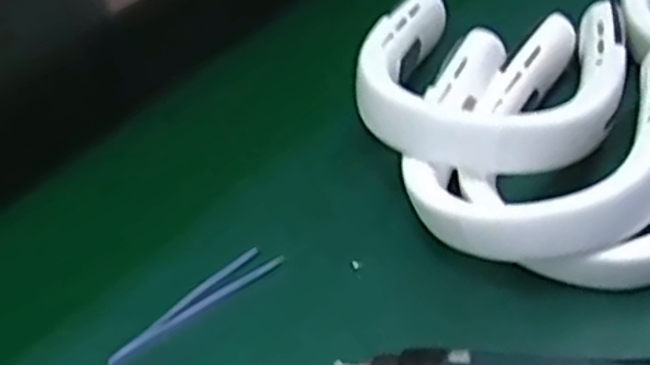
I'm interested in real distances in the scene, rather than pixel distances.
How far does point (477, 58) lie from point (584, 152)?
0.381 ft

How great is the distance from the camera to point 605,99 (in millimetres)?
565

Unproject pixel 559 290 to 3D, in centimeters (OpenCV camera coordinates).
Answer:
(15.7, 7.2, 55.0)

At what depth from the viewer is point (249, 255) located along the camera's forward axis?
610 mm

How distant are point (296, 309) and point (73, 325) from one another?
152 mm

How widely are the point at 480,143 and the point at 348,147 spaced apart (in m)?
0.099

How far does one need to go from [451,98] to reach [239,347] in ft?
0.769

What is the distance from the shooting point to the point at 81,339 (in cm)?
59.9

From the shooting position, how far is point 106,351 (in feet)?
1.928

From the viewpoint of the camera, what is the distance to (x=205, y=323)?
1.937 ft

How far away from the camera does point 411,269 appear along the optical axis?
577 millimetres

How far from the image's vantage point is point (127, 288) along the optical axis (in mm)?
616

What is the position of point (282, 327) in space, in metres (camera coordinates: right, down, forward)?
(-0.028, 0.099, 0.584)

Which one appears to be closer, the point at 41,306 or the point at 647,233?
the point at 647,233

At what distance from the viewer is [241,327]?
23.13 inches

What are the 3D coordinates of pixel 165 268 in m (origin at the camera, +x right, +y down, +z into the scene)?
(-0.110, 0.061, 0.619)

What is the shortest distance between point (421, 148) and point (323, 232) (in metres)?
0.091

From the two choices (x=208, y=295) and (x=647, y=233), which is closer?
(x=647, y=233)

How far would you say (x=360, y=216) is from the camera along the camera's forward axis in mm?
595

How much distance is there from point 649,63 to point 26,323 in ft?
1.554
